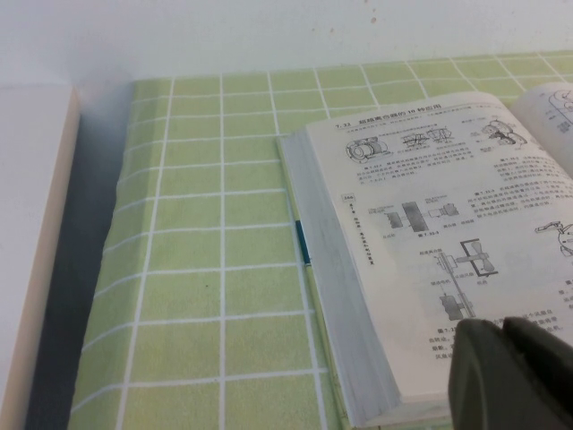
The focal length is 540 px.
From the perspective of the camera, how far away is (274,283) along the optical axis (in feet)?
1.116

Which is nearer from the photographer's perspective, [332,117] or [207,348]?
[207,348]

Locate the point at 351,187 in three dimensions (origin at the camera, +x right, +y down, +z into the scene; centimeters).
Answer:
(4.8, -2.4, 38.7)

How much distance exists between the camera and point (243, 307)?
1.066 feet

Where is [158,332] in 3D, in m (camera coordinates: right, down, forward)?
(-0.072, 0.064, 0.312)

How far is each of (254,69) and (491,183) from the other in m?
0.309

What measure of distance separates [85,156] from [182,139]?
20.8 cm

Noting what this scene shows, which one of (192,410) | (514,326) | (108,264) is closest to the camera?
(514,326)

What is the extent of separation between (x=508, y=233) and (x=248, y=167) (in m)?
0.207

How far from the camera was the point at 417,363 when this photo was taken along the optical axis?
0.874ft

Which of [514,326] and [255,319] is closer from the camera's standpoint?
[514,326]

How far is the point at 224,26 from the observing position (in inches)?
21.71

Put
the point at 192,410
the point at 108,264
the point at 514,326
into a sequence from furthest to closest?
the point at 108,264, the point at 192,410, the point at 514,326

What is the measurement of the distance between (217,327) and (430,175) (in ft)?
0.609

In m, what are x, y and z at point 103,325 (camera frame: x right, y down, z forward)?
(-0.107, 0.061, 0.321)

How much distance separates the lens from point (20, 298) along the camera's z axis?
0.344 meters

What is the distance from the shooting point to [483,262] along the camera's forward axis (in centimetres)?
31.4

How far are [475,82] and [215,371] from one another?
0.410 metres

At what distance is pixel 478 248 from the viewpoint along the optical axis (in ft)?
1.062

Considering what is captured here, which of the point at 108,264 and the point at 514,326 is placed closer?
the point at 514,326

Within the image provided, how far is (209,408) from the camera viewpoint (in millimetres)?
274

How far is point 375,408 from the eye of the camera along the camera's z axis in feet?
0.845

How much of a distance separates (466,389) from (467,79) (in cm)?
51.1
